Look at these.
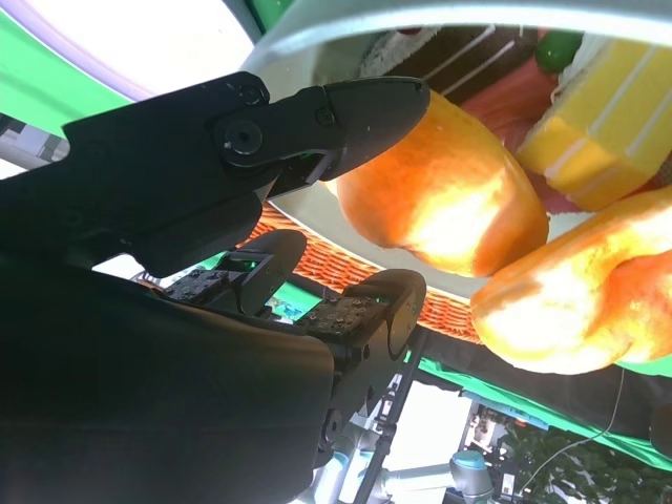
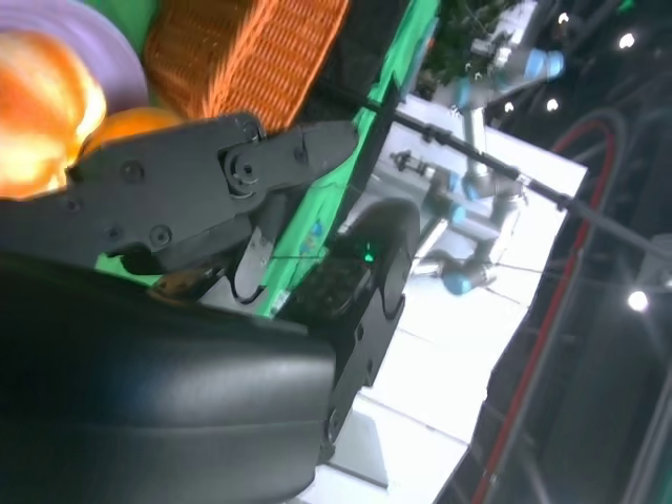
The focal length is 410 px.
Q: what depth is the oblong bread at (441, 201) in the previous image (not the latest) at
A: about 0.119 meters
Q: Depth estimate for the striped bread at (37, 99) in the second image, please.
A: about 0.208 meters
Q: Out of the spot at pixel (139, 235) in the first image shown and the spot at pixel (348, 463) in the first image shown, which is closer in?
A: the spot at pixel (139, 235) in the first image shown
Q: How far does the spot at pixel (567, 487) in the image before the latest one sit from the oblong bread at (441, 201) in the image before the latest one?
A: about 4.039 meters
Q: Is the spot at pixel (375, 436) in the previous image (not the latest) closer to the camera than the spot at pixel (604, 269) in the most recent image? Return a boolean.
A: true
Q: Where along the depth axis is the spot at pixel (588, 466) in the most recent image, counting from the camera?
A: about 2.588 meters
